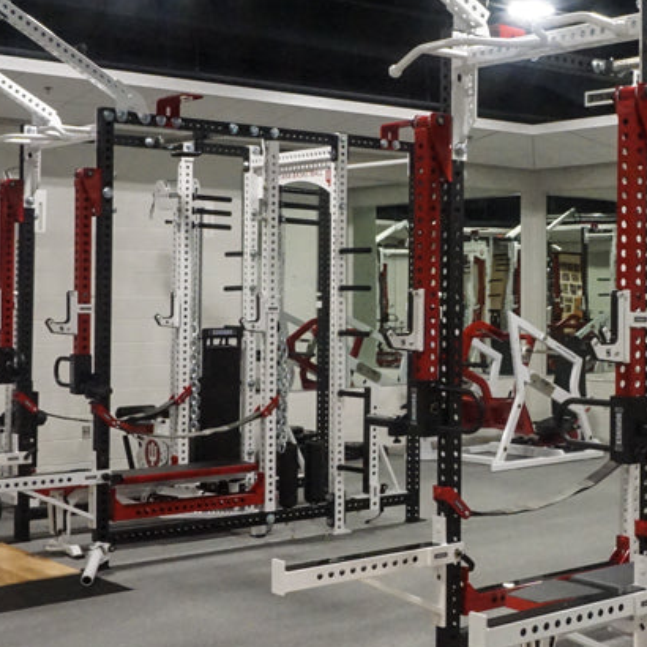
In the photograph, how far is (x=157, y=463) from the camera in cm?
848

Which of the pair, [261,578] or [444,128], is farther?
[261,578]

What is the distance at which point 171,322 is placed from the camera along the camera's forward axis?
778 centimetres

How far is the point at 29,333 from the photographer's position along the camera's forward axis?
7124 millimetres

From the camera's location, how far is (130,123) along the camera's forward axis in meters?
6.31

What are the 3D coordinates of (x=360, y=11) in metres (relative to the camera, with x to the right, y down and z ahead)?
(0.27, -2.20, 8.27)

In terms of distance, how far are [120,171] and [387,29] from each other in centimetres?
249

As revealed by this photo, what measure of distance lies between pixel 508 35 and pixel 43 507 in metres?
4.92

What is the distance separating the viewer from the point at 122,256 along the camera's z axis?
30.6 feet

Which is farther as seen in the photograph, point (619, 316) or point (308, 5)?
point (308, 5)

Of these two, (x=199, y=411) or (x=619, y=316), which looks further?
(x=199, y=411)

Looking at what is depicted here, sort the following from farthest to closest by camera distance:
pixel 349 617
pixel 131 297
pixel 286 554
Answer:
1. pixel 131 297
2. pixel 286 554
3. pixel 349 617

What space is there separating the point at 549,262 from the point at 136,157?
5.16 metres

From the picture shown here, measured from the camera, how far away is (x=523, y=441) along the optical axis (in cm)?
1029

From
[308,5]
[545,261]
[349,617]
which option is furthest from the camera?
[545,261]

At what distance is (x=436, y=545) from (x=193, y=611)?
67.0 inches

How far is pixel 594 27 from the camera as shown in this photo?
13.1ft

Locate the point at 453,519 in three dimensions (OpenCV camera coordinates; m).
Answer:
(0.48, 0.73, 4.27)

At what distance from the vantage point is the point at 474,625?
3.17 meters

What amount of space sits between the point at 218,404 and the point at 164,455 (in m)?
0.99

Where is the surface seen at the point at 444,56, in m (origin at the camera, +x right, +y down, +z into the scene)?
(0.44, -0.98, 4.27)

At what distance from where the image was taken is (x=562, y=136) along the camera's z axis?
9965mm

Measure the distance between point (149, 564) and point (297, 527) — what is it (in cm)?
128
